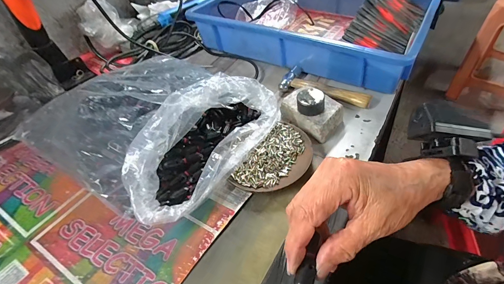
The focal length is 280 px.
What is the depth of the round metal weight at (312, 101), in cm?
38.6
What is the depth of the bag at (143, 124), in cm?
37.9
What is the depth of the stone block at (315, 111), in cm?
40.5
